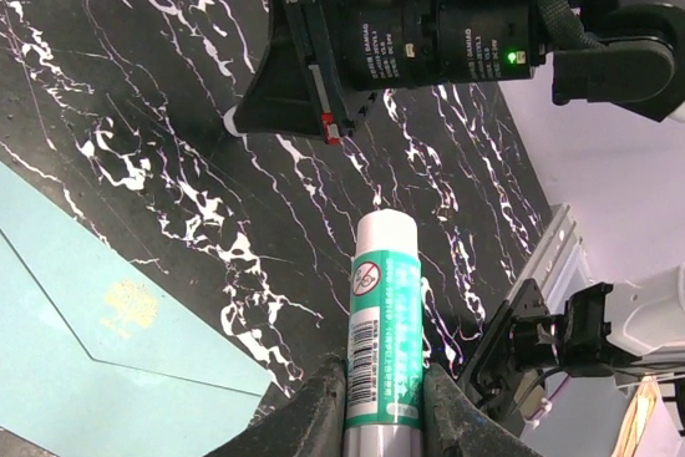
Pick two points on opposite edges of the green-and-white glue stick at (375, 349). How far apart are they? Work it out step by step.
Physical span ≈ 1.9 cm
Opposite edges: (348, 349), (422, 349)
Span in the image = 422 - 348 = 74 px
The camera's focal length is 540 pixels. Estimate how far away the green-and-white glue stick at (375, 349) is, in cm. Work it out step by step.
Depth = focal length × physical span / span in the image = 540 × 1.9 / 74 = 13.9 cm
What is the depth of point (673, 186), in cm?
73.5
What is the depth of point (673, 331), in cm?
49.6
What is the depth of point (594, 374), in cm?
57.6
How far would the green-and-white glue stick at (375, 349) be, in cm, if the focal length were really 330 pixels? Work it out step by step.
Depth = focal length × physical span / span in the image = 330 × 1.9 / 74 = 8.5 cm
